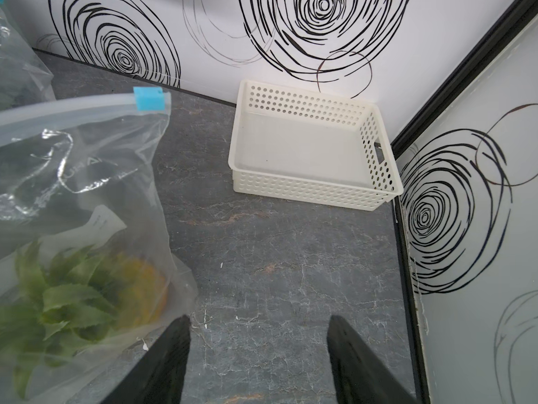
[request] Report the broad blue strip at (149, 96)'s offset above or below the gripper's aim line in the end effector's frame. [millimetres]
[reply] Up by 76 mm
[request] Estimate how far the broad blue strip at (149, 96) sits to the left or right of the gripper tips. [millimetres]
[reply] Left by 60 mm
[request] Quick check: fingertips to the broad blue strip at (149, 96), along the approach axis, how far (millimetres)?
[reply] Approx. 69 mm
